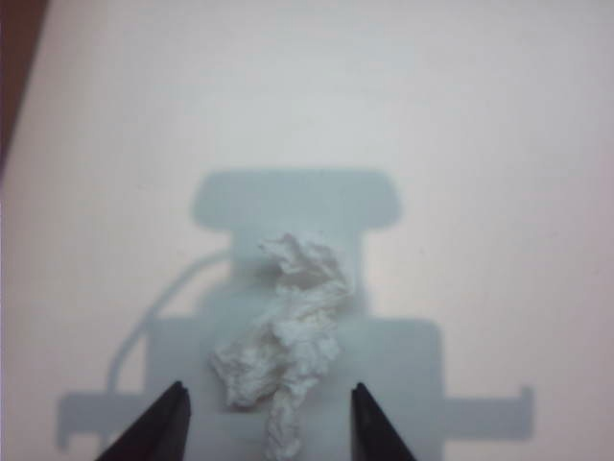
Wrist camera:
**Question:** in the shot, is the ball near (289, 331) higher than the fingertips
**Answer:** Yes.

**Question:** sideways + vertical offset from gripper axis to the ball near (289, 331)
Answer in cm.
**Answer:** Move the gripper 0.1 cm left and 4.2 cm down.

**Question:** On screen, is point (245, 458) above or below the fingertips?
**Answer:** Point (245, 458) appears below the fingertips in the photo.

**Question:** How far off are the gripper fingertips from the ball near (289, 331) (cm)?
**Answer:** 7.5 cm, roughly.

